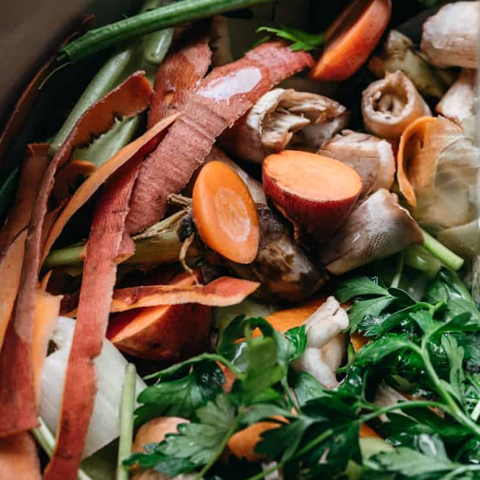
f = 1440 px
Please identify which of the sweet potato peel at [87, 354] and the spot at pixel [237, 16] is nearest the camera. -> The sweet potato peel at [87, 354]
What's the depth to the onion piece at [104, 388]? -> 41.0 cm
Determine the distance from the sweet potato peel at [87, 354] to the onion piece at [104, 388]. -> 1.1 cm
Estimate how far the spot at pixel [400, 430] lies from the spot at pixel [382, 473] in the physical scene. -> 3.5 cm
